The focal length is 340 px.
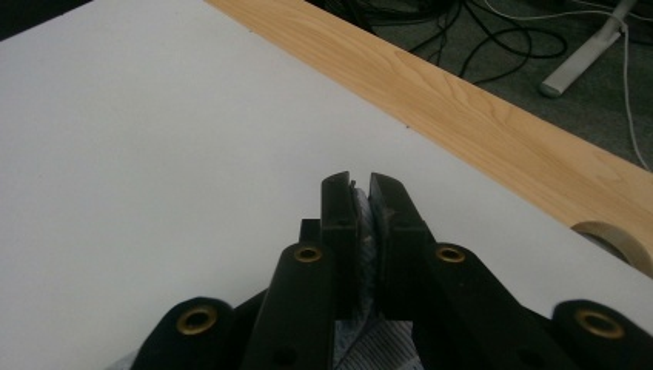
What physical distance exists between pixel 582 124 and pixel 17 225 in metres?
1.340

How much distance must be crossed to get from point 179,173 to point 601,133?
1253mm

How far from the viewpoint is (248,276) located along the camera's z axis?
0.201 meters

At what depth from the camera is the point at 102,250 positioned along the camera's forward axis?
8.53 inches

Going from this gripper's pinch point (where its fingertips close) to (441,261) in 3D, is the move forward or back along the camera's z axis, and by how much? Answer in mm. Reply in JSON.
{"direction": "back", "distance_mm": 42}

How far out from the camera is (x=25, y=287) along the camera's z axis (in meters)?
0.205

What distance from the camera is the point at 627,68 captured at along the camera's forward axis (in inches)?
46.52

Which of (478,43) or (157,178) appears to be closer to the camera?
(157,178)

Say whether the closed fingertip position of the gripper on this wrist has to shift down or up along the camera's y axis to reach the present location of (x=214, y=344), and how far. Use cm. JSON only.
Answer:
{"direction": "down", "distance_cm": 1.9}

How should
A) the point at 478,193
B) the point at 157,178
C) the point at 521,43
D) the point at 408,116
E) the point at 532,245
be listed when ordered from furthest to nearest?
the point at 521,43, the point at 408,116, the point at 157,178, the point at 478,193, the point at 532,245

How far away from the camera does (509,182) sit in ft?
0.821

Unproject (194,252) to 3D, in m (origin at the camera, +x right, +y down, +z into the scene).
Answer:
(-0.083, 0.043, 0.213)

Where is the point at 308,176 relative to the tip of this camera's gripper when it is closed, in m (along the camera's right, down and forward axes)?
(-0.021, -0.012, 0.126)

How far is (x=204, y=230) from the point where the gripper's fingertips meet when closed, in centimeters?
14.2

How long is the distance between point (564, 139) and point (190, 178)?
0.295 meters

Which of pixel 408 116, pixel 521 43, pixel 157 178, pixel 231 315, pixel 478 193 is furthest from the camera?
pixel 521 43

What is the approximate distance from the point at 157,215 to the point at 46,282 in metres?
0.074

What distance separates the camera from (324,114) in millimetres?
271

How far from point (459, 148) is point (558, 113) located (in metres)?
1.066

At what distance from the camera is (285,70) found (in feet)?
0.998

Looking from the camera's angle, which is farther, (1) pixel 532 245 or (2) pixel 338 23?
(2) pixel 338 23

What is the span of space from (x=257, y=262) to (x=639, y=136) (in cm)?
130.2

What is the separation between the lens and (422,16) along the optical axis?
56.28 inches

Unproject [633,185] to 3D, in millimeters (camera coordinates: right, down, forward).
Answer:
(224, 1, 242)

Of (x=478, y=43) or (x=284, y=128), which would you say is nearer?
(x=284, y=128)

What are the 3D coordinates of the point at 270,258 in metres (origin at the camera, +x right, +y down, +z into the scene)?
(-0.034, 0.045, 0.207)

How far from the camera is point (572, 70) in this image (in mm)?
1144
